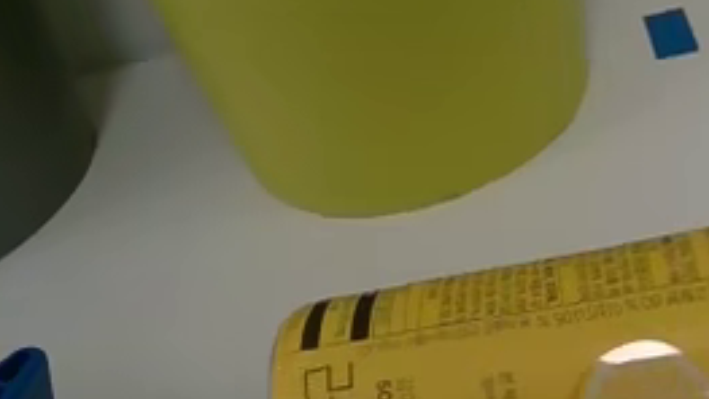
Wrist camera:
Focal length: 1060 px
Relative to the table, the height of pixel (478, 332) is 63 mm.
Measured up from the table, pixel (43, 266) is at 0 mm.
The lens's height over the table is 254 mm.
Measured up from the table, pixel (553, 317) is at 63 mm.
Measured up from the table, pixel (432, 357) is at 62 mm.
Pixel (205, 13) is 100 mm above the table.
